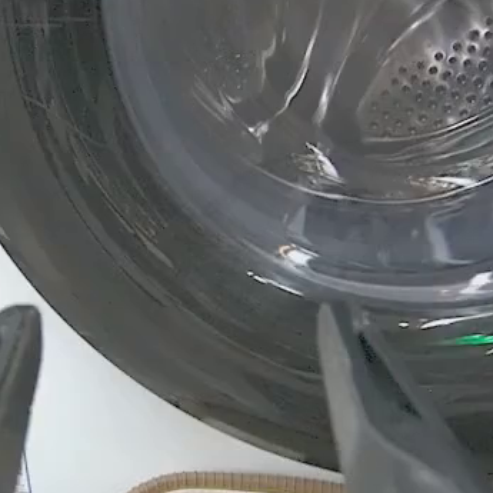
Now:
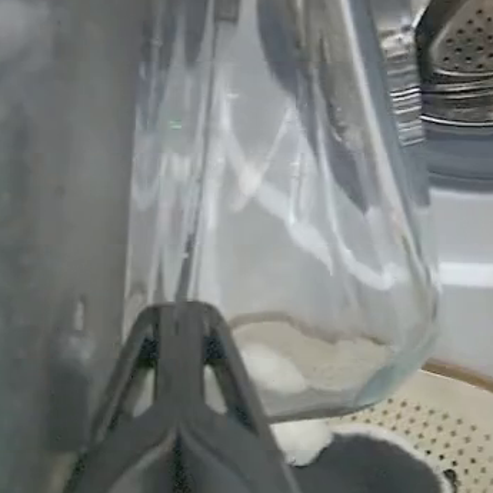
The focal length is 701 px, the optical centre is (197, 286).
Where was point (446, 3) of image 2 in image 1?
[365, 62]
